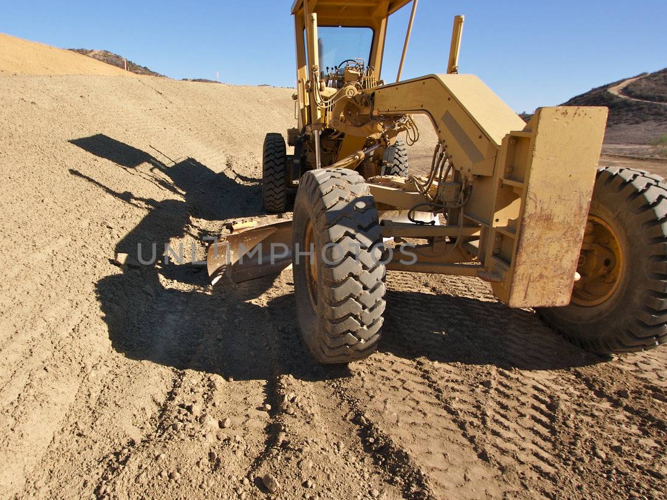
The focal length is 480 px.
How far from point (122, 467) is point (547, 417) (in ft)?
8.08

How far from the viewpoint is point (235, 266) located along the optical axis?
15.6 feet

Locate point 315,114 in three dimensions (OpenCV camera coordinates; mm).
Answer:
(-271, -1869, 6603)

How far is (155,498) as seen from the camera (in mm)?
2246

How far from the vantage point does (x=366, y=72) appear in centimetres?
738

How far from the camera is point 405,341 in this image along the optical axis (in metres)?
3.93

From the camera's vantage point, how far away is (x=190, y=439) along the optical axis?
2675 mm

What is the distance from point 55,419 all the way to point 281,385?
56.2 inches

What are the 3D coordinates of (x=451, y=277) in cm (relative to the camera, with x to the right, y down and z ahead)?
(129, 31, 552)

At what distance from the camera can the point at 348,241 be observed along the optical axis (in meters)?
3.03

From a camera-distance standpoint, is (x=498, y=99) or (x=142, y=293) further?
(x=142, y=293)

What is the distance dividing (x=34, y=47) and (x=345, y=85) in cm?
4208

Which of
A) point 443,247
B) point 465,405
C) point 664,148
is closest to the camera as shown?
point 465,405

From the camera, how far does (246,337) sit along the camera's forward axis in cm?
399

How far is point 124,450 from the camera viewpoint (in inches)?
101

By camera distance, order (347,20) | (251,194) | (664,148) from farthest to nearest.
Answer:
(664,148), (251,194), (347,20)

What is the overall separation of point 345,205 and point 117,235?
316cm

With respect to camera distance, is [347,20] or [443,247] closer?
[443,247]

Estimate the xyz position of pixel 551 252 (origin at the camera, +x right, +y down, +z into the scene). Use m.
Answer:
(1.26, 0.01, 2.99)

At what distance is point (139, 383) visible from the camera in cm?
318

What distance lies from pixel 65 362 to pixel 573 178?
135 inches

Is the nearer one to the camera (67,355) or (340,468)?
(340,468)

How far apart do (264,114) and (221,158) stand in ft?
39.9
